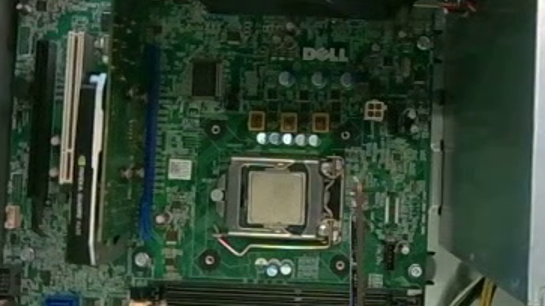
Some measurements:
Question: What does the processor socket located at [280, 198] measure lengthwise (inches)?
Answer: Best guess, 2.7 inches.

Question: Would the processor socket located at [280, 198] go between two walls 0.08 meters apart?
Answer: Yep.

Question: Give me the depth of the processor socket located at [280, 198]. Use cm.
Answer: It's 33.8 centimeters away.

